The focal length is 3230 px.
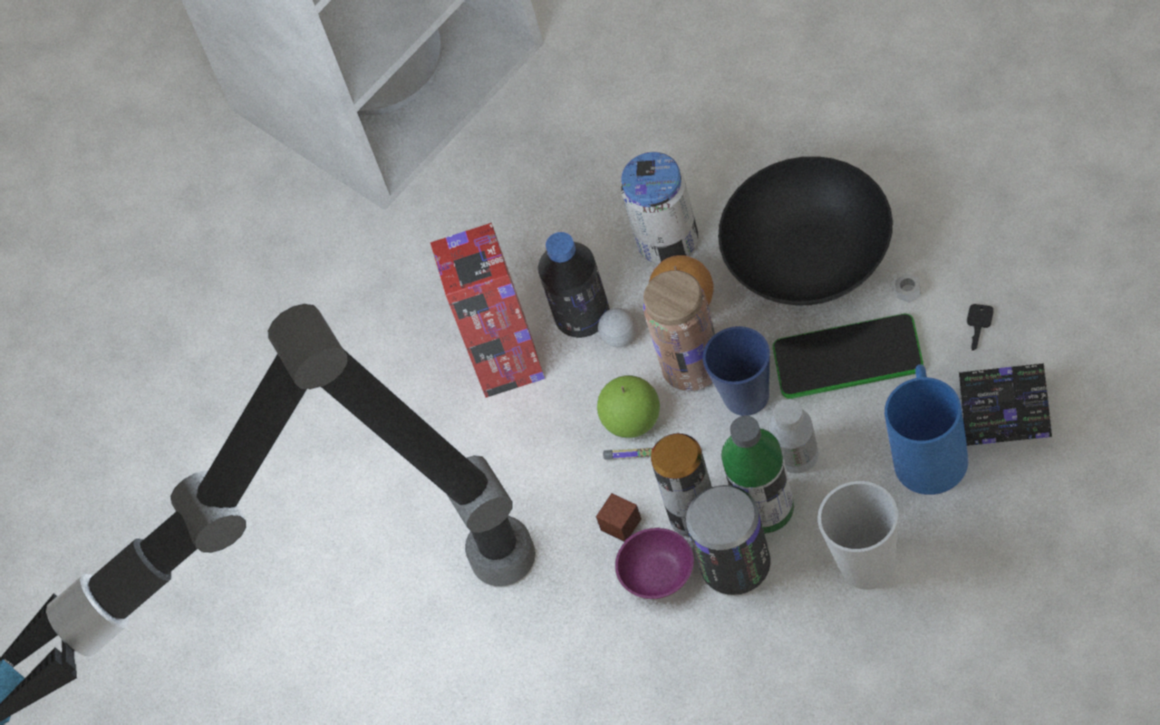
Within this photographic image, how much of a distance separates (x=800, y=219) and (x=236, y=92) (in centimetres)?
67.4

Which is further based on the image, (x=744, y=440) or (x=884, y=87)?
(x=884, y=87)

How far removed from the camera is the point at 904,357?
3.44 meters

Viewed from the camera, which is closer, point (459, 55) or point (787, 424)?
point (787, 424)

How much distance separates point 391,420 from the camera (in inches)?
121.02

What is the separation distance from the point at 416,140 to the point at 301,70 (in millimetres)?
234

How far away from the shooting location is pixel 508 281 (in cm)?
334.1

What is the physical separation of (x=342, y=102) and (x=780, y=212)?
49.6 centimetres

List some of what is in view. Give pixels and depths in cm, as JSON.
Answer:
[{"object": "bottle", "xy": [572, 285], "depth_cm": 344.5}, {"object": "box", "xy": [487, 310], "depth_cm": 337.4}]

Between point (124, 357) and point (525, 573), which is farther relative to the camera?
point (124, 357)

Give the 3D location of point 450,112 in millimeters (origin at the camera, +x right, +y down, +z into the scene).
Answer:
(-148, -286, 3702)

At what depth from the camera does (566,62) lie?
12.224ft

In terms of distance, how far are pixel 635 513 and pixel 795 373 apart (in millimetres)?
236

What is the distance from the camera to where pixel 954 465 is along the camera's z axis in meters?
3.32

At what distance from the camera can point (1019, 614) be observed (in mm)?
3271

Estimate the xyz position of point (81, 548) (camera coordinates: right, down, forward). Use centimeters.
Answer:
(-54.0, 20.2, 350.1)

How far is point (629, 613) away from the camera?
3.35 m

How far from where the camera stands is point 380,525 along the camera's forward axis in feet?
11.33
